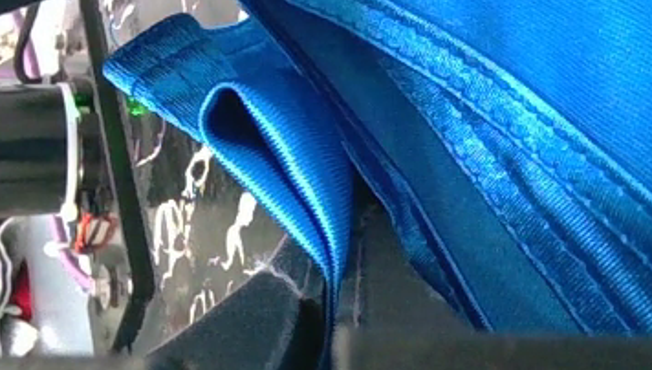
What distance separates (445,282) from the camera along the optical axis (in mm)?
123

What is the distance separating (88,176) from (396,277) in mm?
298

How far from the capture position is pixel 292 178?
0.115 m

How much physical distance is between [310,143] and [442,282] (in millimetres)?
30

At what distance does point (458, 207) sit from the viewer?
12.1 cm

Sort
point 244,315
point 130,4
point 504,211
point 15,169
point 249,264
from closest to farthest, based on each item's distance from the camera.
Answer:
point 244,315 < point 504,211 < point 249,264 < point 130,4 < point 15,169

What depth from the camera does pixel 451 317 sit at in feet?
0.289

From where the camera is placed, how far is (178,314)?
11.31 inches

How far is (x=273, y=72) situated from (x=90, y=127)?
0.856ft

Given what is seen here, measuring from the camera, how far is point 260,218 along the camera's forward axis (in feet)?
0.705

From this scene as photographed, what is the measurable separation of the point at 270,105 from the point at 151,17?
20.6 centimetres

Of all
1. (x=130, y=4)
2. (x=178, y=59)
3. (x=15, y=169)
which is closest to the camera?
(x=178, y=59)

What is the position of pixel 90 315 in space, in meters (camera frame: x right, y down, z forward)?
(-0.119, 0.066, 0.421)

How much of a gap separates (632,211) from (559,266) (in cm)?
1.5

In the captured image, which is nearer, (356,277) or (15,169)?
(356,277)

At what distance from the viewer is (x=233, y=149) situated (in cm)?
11.7

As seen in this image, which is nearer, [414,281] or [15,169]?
[414,281]

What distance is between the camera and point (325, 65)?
0.143 m

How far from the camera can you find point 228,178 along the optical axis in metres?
0.236

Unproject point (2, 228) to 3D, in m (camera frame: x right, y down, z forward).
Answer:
(-0.249, 0.032, 0.637)

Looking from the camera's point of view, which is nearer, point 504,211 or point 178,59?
point 504,211

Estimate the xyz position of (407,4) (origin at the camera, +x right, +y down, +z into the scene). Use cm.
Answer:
(1.3, -3.0, 12.8)

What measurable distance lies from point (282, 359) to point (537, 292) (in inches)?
1.80
